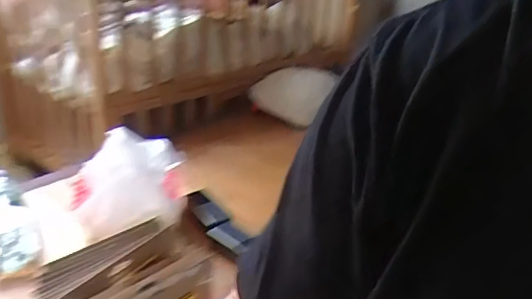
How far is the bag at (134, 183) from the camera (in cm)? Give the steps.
Edges: (120, 126), (120, 231)
True span ≈ 21.3 cm
Span in pixels = 231 − 126 = 105 px
Focal length ≈ 500 px
Distance = focal length × true span ÷ span in pixels = 500 × 21.3 ÷ 105 = 101.4 cm
